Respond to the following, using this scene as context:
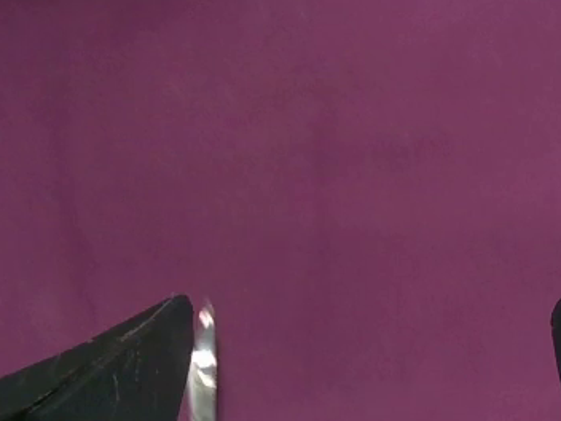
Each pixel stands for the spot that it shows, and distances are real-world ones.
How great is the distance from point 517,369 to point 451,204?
98 mm

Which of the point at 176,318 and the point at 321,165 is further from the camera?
the point at 321,165

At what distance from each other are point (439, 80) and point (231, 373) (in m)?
0.193

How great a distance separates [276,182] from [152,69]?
83 mm

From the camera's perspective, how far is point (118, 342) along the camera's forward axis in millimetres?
114

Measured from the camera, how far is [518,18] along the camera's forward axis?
292 mm

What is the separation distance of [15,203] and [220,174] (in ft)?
0.371

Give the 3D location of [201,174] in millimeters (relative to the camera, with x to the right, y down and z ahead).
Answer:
(-39, -18, 335)

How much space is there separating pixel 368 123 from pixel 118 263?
0.154m

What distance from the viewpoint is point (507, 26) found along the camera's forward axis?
0.293 m

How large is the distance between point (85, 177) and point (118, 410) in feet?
0.826

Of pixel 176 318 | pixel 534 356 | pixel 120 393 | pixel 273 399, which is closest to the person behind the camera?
pixel 120 393

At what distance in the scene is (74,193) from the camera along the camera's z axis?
0.349 m

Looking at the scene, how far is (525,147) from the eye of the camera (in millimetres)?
301

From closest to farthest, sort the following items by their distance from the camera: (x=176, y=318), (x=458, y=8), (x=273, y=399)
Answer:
(x=176, y=318) → (x=458, y=8) → (x=273, y=399)

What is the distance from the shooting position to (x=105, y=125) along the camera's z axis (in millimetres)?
339

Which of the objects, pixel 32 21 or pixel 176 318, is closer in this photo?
pixel 176 318

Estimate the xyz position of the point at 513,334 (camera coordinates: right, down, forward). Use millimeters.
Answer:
(124, 66, 318)

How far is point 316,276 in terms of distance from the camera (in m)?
0.333

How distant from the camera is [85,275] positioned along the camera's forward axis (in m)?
0.357

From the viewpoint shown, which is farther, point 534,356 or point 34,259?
point 34,259

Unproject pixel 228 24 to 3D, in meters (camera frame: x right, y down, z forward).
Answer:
(-0.024, -0.091, 0.318)

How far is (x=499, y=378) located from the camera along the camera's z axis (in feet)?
1.062
